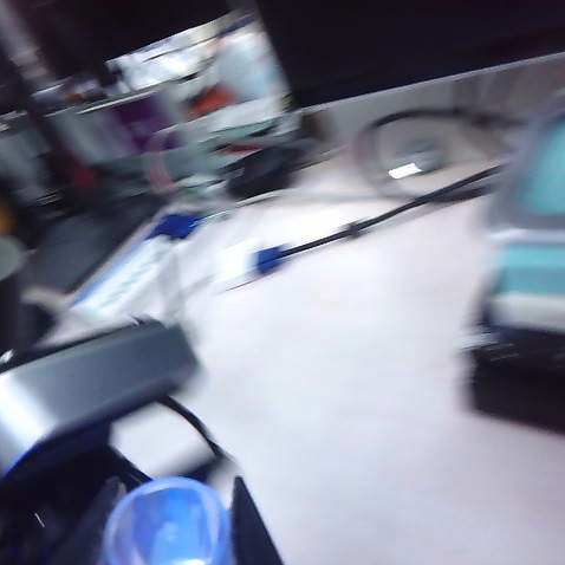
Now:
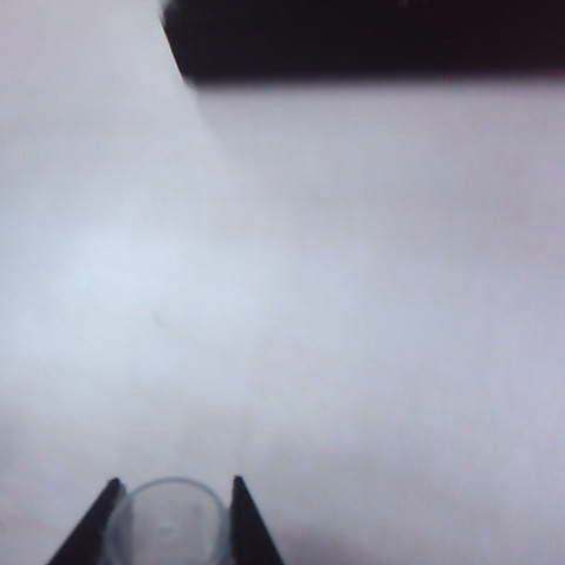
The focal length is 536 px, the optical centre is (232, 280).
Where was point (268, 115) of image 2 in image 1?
[522, 442]
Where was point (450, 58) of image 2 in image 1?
out of view
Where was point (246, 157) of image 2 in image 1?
[510, 466]
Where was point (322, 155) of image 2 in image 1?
[555, 476]
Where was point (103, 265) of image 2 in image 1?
[427, 510]
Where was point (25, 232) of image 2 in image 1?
[377, 478]
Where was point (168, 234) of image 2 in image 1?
[465, 502]
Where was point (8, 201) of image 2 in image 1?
[364, 456]
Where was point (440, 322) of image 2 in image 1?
out of view
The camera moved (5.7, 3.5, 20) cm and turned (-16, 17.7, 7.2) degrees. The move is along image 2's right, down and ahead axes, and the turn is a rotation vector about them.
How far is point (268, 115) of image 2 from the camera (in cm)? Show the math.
In image 1: (522, 442)
Lens distortion: small
Without the rotation = (522, 442) rotated by (16, -17.7, -7.2) degrees = (334, 256)
Shift in y = 256 - 115 = 141 px
Pixels from centre = 256 - 280 = -24 px
Depth = (focal length * move down - pixels from centre * move ahead) / shift = (536 * 3.5 - (-24) * 20) / 141 = (1876 - (-480)) / 141 = 2356 / 141 = 16.7 cm
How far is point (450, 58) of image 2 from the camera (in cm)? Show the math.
In image 1: out of view, so can't triangulate
Estimated depth ≈ 14.6 cm
